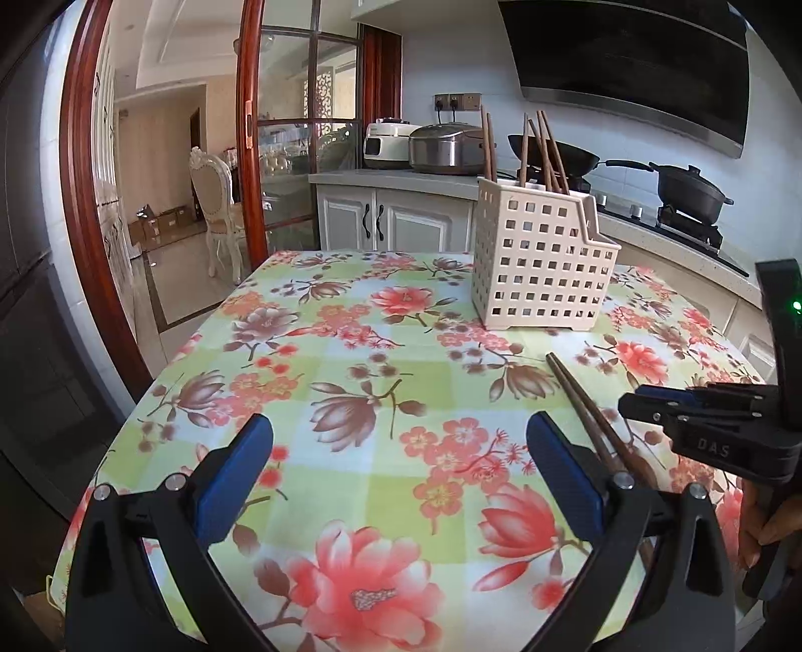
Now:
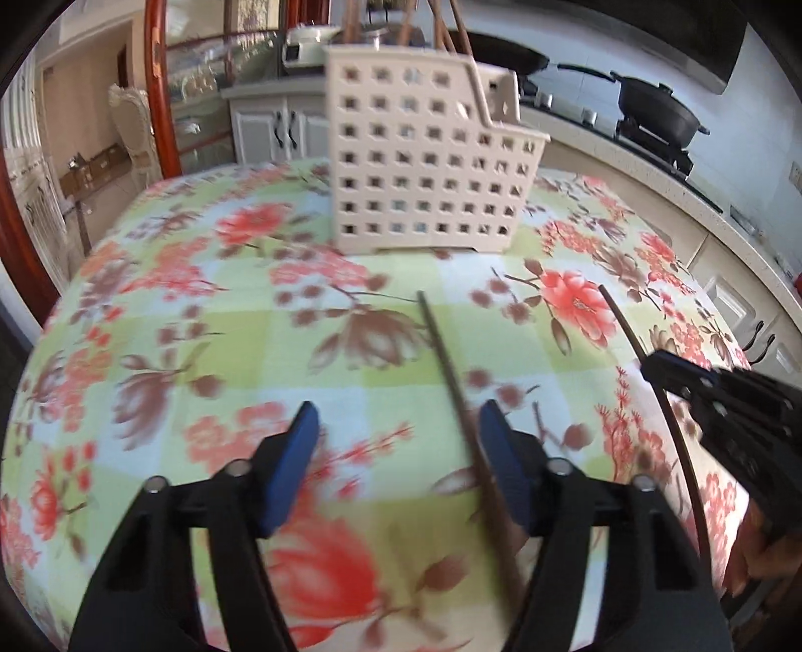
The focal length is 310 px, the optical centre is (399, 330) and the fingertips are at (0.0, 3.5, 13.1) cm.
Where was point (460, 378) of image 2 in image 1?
[582, 405]
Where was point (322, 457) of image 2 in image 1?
[508, 449]
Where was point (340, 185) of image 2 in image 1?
[497, 280]
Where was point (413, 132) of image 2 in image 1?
[543, 247]
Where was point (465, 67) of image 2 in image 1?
[576, 203]
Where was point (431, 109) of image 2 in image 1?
[555, 232]
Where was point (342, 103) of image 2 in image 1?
[506, 224]
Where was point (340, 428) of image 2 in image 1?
[515, 431]
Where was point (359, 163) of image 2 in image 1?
[510, 265]
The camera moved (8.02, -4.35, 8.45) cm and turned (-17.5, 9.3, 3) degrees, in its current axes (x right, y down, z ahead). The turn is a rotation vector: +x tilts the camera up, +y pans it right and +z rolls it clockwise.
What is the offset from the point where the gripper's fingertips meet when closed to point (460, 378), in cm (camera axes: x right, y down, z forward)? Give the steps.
Match in image 1: (582, 405)
Lens distortion: too large to triangulate
Depth ≈ 16.6 cm
Right of the camera = (x - centre x) · depth / focal length = (460 - 399) · 16.6 / 310 = 3.3 cm
Down from the camera = (y - centre y) · depth / focal length = (378 - 330) · 16.6 / 310 = 2.6 cm
From the fingertips = (right, down, depth) - fingertips = (3.3, 2.6, 16.6) - (0.0, 3.5, 13.1) = (3.3, -0.9, 3.5) cm
Between the fingers? no
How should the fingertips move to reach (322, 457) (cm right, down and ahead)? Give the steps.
Match in image 1: (508, 449)
Lens distortion: too large to triangulate
Depth ≈ 13.2 cm
Right of the camera ≈ -3.6 cm
Down from the camera ≈ 5.9 cm
From the fingertips = (right, down, depth) - fingertips = (-3.6, 5.9, 13.2) - (0.0, 3.5, 13.1) = (-3.6, 2.4, 0.1) cm
Between the fingers? no
